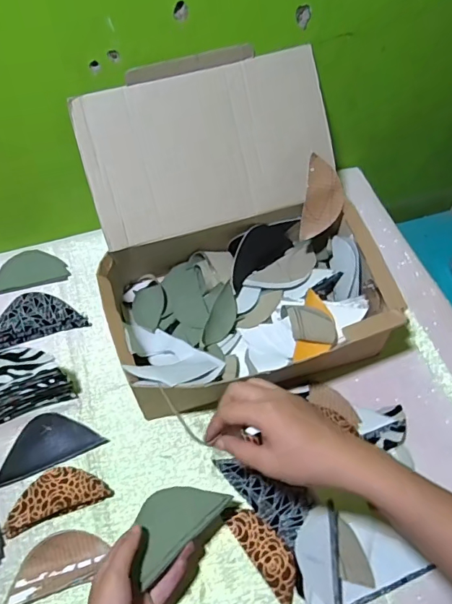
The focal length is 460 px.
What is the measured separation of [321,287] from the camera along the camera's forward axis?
624mm

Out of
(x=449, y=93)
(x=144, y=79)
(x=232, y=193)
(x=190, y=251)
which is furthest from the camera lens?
(x=449, y=93)

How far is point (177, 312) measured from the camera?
0.619 meters

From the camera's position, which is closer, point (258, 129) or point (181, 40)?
point (181, 40)

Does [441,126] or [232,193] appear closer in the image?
[232,193]

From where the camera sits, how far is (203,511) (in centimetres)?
47.8

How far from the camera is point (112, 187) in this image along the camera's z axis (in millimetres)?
562

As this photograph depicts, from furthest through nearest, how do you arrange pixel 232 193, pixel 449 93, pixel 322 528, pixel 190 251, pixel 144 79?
pixel 449 93
pixel 190 251
pixel 232 193
pixel 144 79
pixel 322 528

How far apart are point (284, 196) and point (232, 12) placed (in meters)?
0.224

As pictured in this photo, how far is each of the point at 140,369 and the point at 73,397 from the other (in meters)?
0.139

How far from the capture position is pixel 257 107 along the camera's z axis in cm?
57.9

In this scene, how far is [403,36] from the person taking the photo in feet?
2.004

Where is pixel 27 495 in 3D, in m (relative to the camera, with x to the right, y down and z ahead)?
(-0.221, 0.216, 0.512)

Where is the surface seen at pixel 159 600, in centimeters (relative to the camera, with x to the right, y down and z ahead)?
(-6.2, 27.6, 43.5)

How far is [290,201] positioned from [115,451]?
38.3cm

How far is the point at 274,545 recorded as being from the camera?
1.639ft

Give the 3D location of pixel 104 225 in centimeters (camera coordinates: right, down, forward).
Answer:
(-15.1, -9.5, 56.0)

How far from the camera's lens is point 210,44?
1.750 ft

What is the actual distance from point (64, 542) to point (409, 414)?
1.372ft

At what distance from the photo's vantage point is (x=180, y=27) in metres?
0.507

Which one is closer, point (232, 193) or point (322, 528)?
point (322, 528)

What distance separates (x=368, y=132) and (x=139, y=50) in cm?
38.8

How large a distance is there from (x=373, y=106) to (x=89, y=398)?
1.920 feet
